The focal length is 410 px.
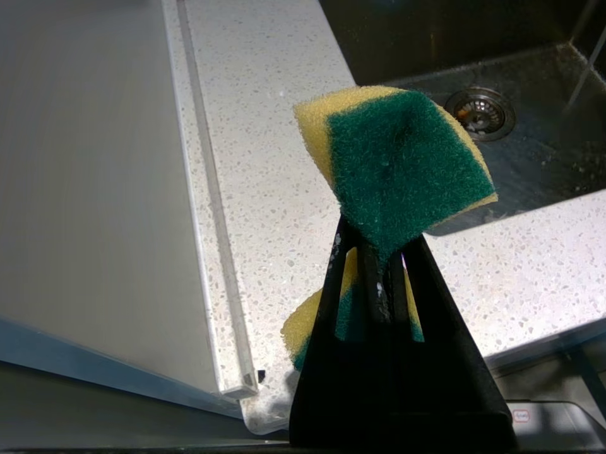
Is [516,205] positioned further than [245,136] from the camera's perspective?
Yes

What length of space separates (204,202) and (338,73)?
0.695 ft

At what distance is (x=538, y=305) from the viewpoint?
11.34 inches

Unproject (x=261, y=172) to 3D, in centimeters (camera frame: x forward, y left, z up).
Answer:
(37.7, 3.8, 4.9)

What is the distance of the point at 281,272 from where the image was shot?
326 mm

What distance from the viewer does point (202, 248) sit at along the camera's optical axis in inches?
11.69

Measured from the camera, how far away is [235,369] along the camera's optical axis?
26.6 cm

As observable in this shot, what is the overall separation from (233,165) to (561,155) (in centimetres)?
52.8

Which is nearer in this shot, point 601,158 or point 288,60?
point 288,60

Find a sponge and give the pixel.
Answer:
[401,169]

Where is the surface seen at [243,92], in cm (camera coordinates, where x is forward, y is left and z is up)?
(42.5, 6.0, 13.6)

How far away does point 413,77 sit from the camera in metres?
0.707

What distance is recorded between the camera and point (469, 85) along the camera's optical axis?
70.0 centimetres

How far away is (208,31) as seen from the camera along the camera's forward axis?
1.544 feet

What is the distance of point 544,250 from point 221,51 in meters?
0.376

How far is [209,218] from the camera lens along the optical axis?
0.311 m

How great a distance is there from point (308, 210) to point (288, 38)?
0.727 feet

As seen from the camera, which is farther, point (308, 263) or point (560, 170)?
point (560, 170)
